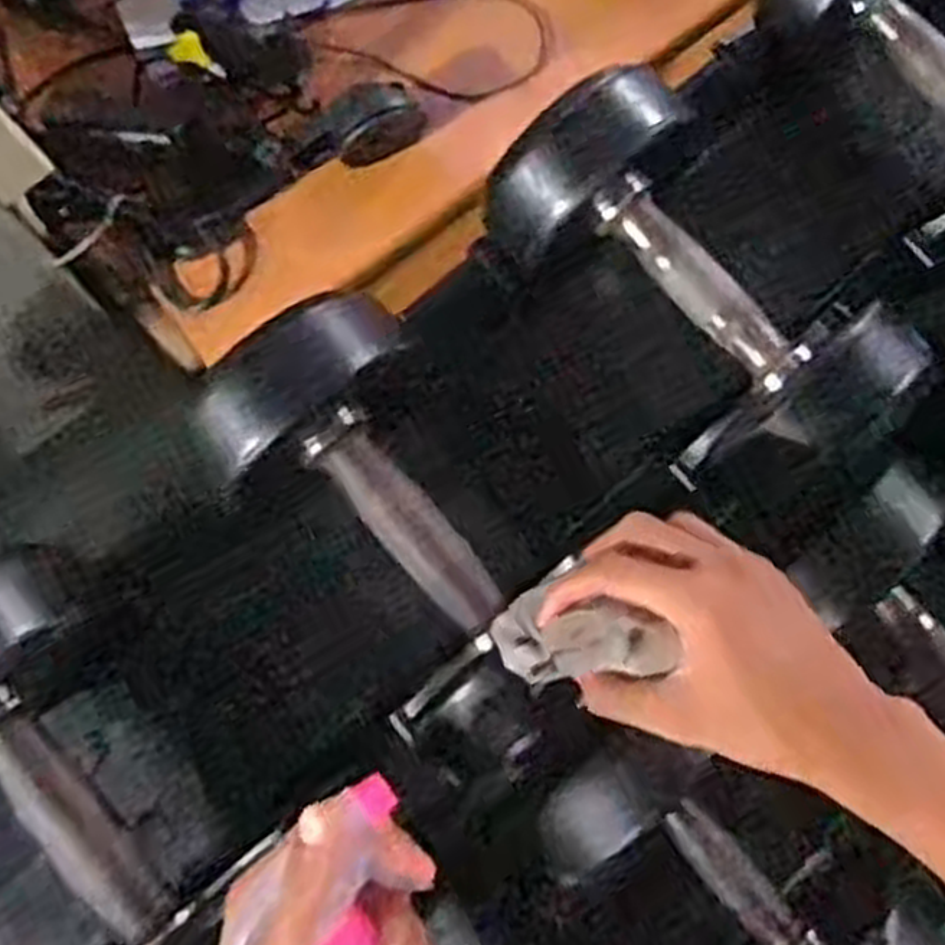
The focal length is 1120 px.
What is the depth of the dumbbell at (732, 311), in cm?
63.7
